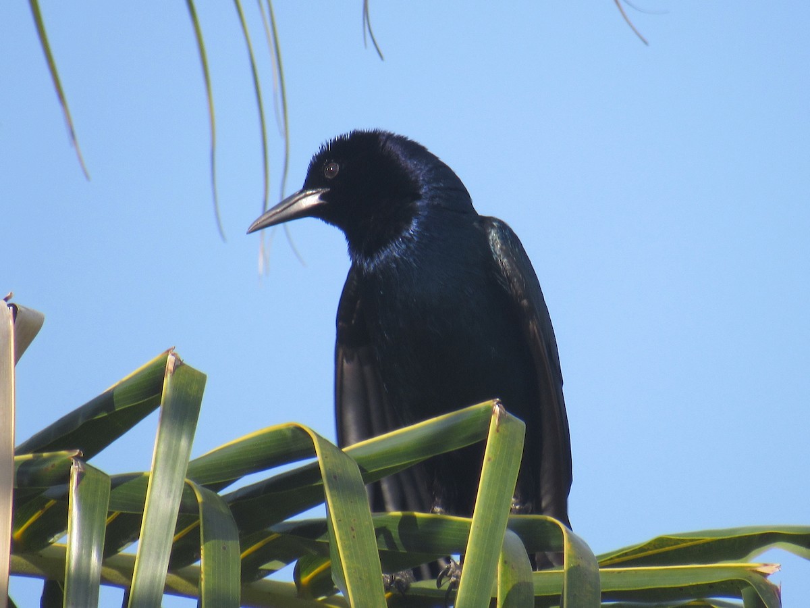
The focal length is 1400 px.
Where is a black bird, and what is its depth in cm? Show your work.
Position in the image: (433, 319)
Edges: (352, 134), (517, 510)
Size in pixels = sqrt((517 - 352)^2 + (510 - 134)^2) = 411 px
Actual size ≈ 18.0 cm
Distance from the camera = focal length * actual size / size in pixels = 1400 * 18.0 / 411 = 61.3 cm
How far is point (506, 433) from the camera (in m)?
0.360
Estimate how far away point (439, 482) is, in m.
0.620
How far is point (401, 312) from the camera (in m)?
0.603
